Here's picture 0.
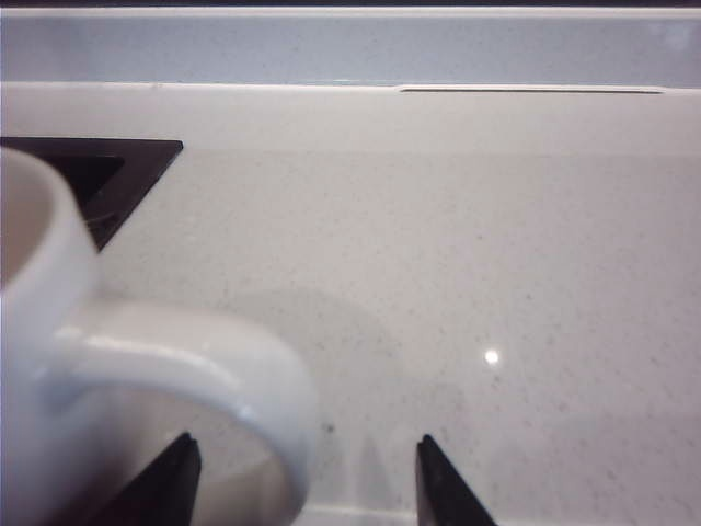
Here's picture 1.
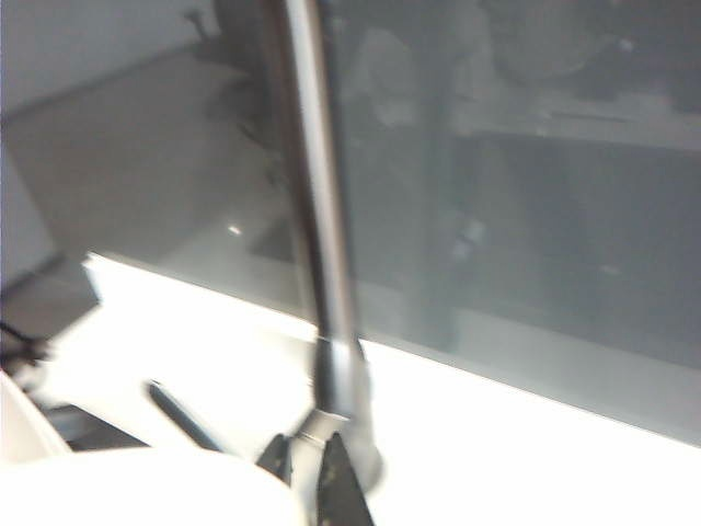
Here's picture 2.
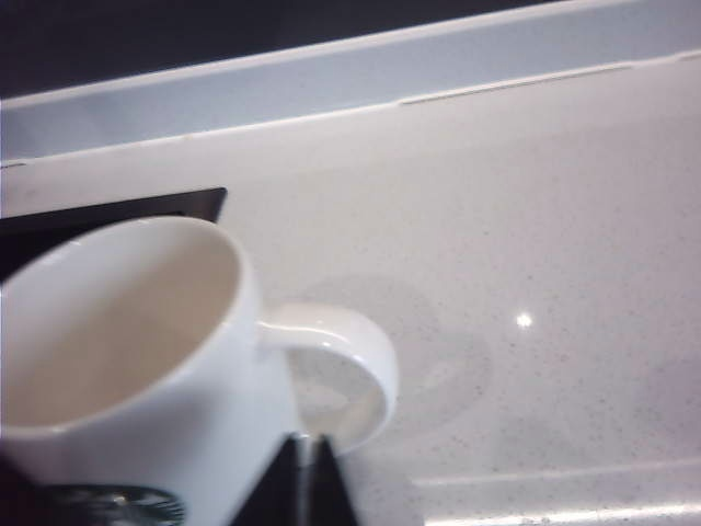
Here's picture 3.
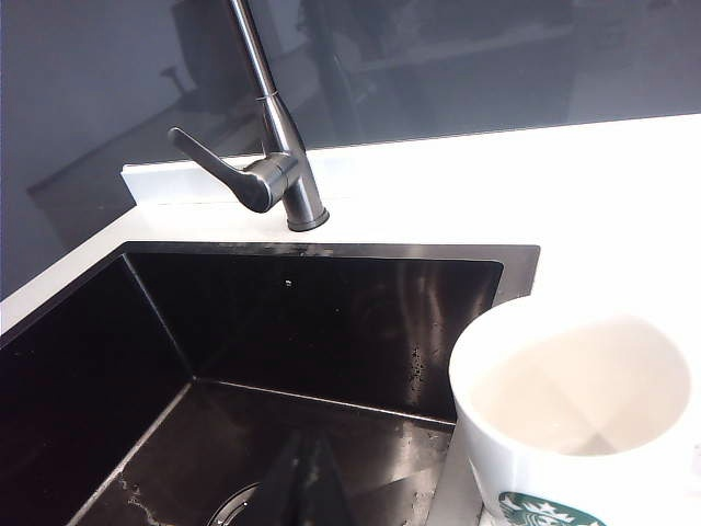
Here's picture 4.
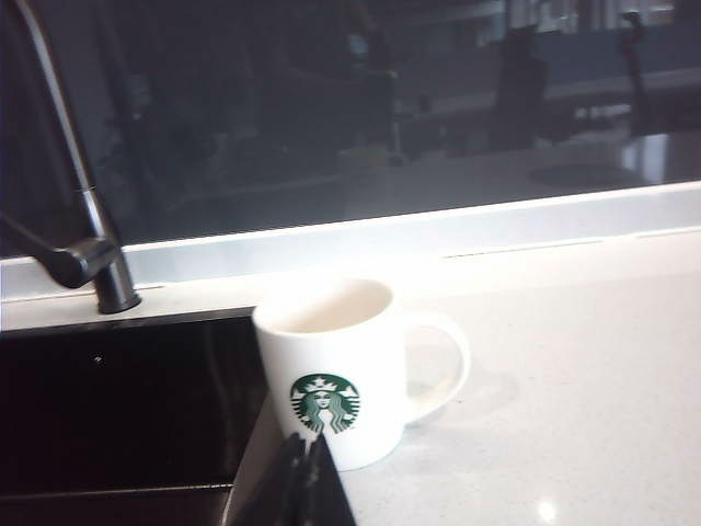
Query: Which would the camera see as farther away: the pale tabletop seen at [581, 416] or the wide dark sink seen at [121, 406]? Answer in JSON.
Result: {"answer": "wide dark sink"}
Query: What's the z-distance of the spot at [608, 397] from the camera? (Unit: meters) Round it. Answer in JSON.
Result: {"answer_m": 0.32}
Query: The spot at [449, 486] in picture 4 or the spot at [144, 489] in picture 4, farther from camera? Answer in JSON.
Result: {"answer": "spot at [144, 489] in picture 4"}
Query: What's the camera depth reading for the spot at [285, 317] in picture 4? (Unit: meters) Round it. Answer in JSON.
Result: {"answer_m": 0.32}
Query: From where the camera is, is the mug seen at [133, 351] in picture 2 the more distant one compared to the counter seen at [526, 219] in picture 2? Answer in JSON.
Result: {"answer": false}
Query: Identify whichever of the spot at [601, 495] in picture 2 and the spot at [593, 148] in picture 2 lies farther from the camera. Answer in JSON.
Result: {"answer": "spot at [593, 148] in picture 2"}
